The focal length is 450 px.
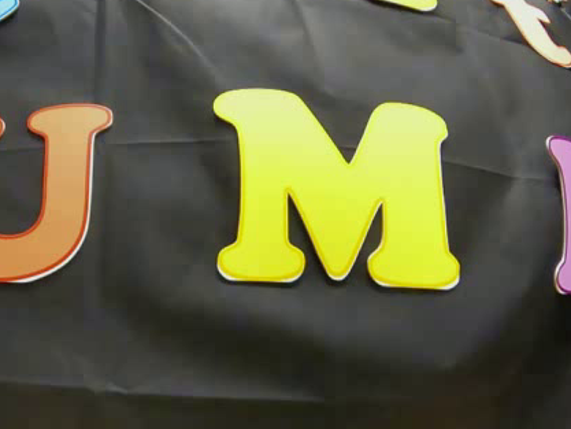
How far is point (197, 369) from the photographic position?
0.517 m

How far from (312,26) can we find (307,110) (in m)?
0.204

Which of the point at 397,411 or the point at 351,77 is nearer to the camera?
the point at 397,411

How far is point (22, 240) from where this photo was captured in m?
0.514

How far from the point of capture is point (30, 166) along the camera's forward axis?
0.548 meters

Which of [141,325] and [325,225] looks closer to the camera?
[141,325]

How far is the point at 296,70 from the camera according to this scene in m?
0.658

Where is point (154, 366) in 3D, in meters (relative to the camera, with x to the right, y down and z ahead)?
(-0.163, 0.219, 0.506)

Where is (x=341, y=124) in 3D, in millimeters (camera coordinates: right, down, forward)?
(92, -153, 647)

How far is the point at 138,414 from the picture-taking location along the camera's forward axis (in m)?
0.483

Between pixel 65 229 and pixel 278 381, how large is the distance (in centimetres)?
36.8

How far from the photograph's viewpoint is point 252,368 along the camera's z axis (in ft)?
1.745

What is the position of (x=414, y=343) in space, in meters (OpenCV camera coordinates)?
(0.195, 0.187, 0.592)

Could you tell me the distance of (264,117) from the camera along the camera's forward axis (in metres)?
0.621

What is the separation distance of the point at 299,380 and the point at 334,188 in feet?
0.966

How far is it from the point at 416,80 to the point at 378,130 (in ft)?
0.542

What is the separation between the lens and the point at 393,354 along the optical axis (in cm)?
58.0

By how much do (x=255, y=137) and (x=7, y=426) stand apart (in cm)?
58.1

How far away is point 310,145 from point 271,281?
0.223 metres

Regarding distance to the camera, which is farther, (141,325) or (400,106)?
(400,106)

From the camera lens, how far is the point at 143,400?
0.489 m

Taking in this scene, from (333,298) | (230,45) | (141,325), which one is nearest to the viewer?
(141,325)

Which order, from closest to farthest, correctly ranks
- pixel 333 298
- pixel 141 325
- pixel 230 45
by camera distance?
pixel 141 325 → pixel 333 298 → pixel 230 45
